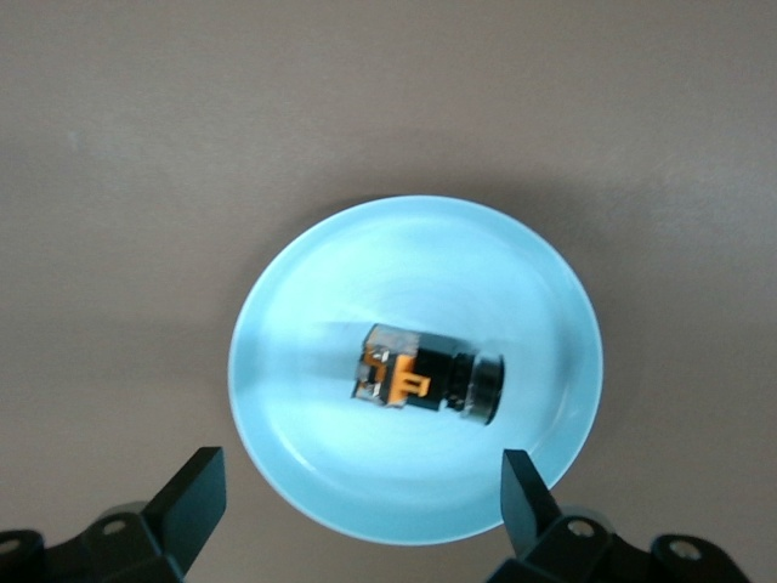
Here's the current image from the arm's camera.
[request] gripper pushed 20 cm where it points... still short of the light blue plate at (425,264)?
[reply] no
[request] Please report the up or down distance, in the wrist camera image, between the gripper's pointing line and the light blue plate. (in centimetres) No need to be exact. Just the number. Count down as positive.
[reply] -7
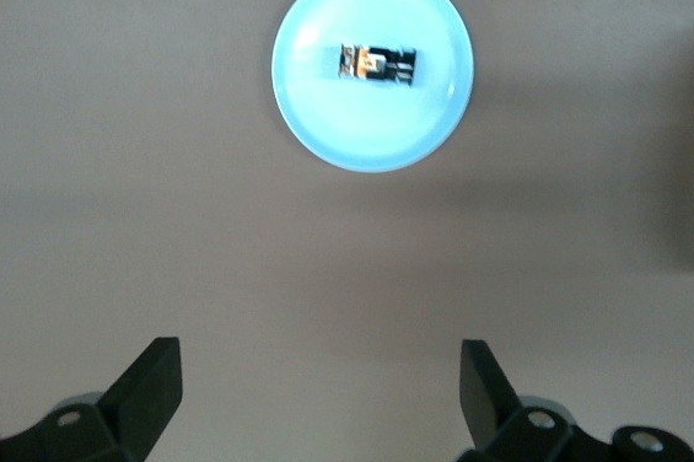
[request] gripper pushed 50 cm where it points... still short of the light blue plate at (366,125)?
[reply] no
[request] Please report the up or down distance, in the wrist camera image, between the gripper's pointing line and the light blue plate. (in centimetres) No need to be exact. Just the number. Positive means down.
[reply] -9
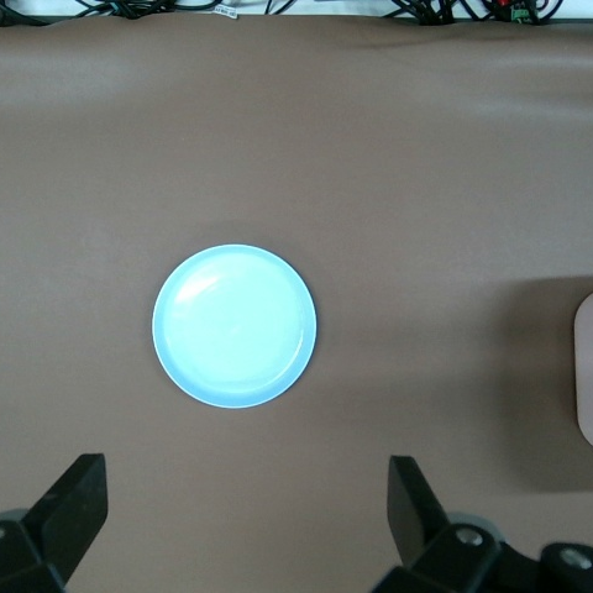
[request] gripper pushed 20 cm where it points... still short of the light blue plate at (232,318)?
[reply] yes
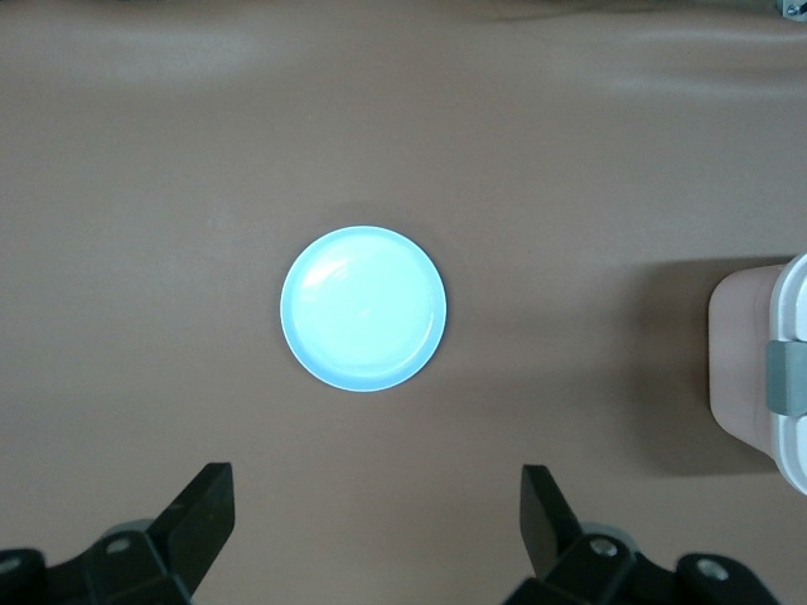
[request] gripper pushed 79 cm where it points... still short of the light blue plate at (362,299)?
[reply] no
